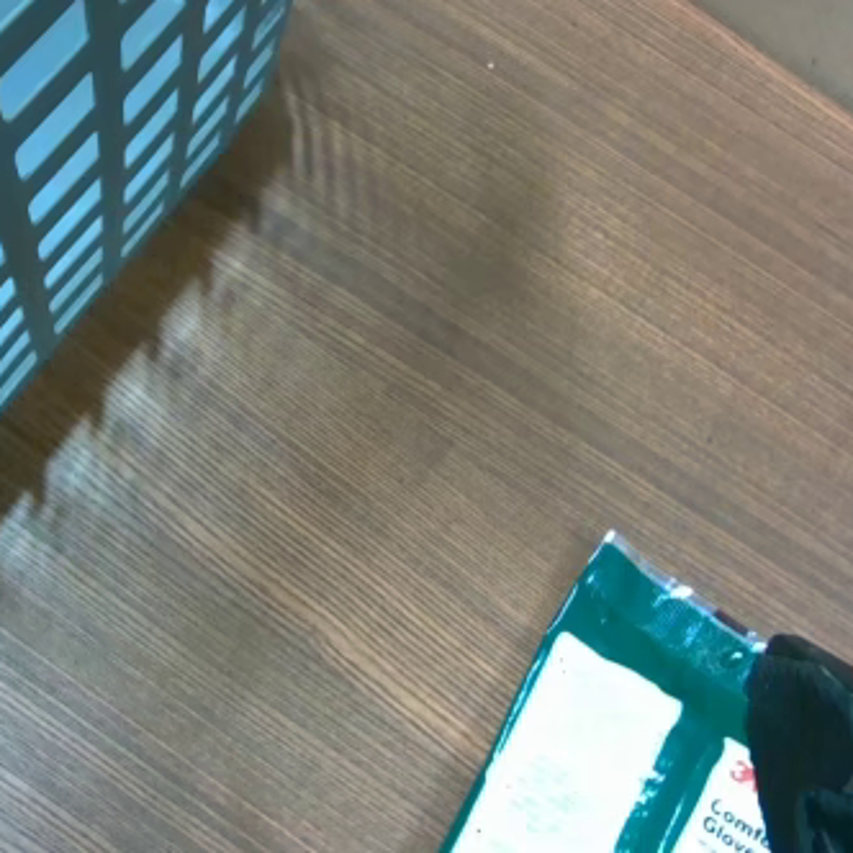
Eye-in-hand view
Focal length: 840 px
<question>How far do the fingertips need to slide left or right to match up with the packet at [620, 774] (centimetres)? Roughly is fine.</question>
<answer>11 cm to the right</answer>
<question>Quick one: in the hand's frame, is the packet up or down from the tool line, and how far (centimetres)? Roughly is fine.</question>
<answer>20 cm down</answer>
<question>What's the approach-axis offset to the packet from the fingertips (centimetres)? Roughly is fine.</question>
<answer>15 cm</answer>
